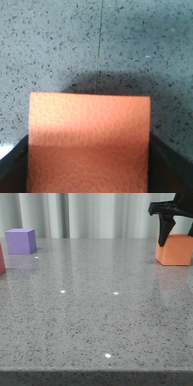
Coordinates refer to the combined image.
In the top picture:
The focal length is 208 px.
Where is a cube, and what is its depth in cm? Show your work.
Position in the image: (89, 134)
Endpoints: (28, 144), (148, 148)
Span in the image = √((148 − 28)² + (148 − 144)²) = 120 px
Actual span ≈ 5.7 cm
Distance from the camera = focal length × actual span ÷ span in the image = 208 × 5.7 ÷ 120 = 9.9 cm
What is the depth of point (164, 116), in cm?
16.2
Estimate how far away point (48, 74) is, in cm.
17.1
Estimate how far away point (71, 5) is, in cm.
17.3
